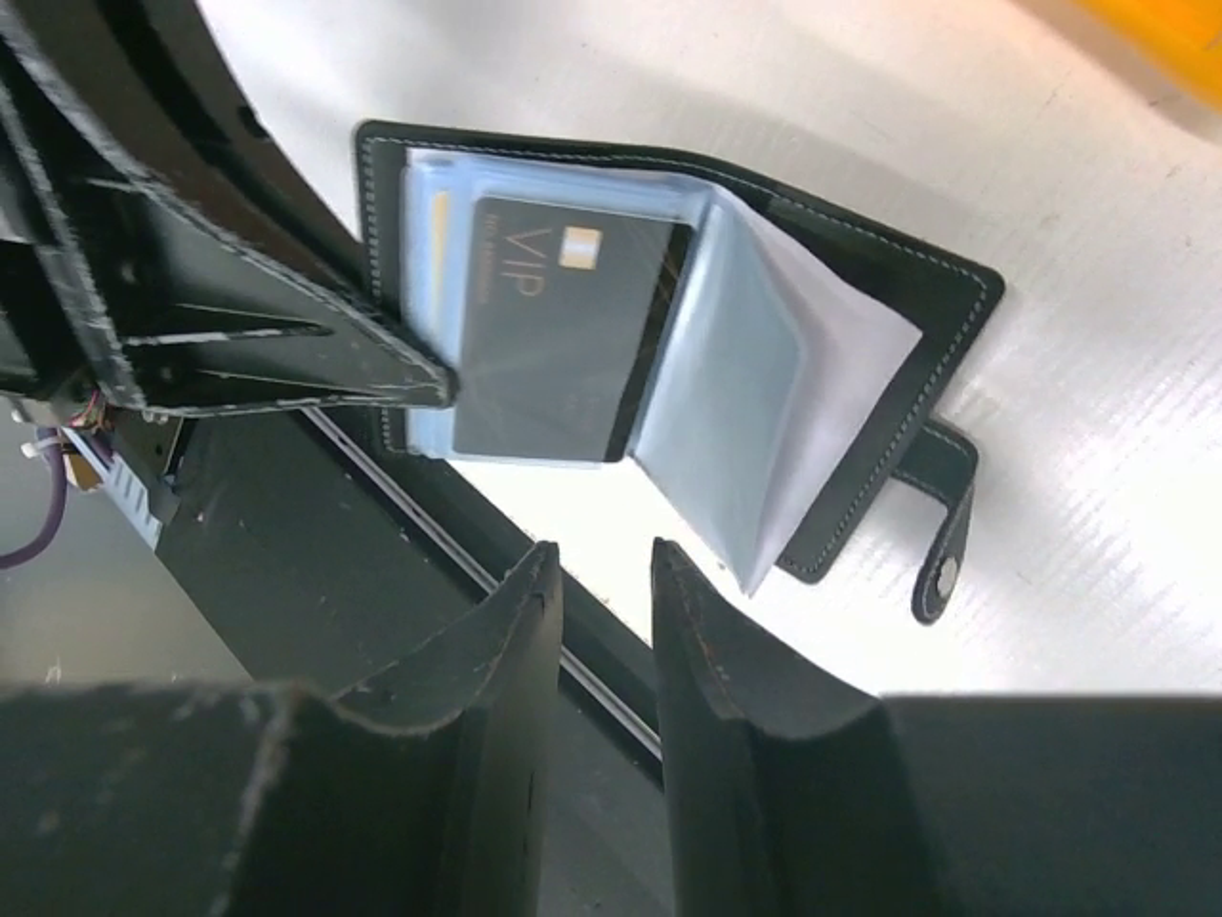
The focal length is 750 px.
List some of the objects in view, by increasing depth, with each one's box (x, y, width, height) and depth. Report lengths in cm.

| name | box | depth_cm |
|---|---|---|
| black leather card holder | [355, 122, 649, 501] | 18.5 |
| black VIP card | [453, 199, 240, 263] | 19.4 |

